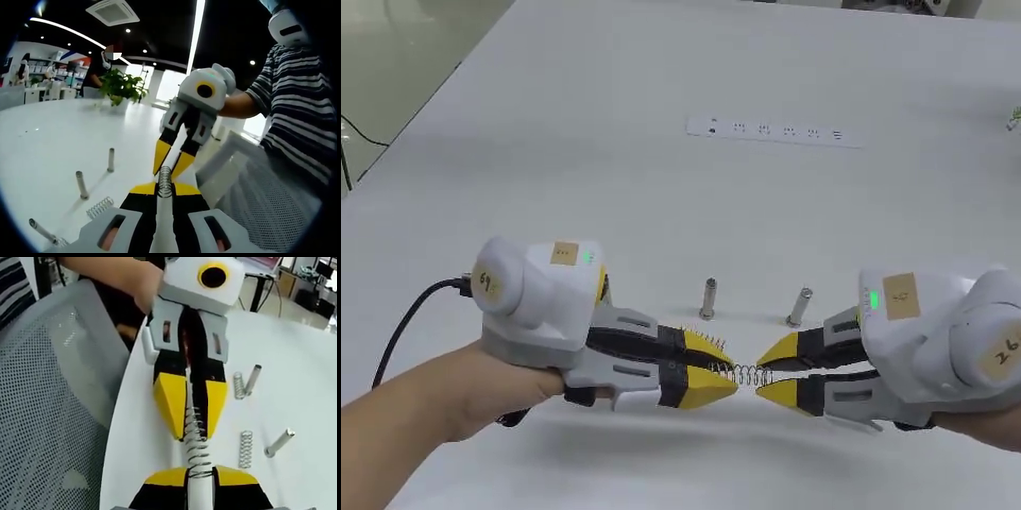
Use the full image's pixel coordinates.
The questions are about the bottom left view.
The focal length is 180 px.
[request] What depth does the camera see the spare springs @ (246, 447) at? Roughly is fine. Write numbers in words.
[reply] eight inches
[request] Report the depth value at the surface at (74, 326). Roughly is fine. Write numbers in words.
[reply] nine inches
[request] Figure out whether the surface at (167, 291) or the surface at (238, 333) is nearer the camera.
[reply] the surface at (167, 291)
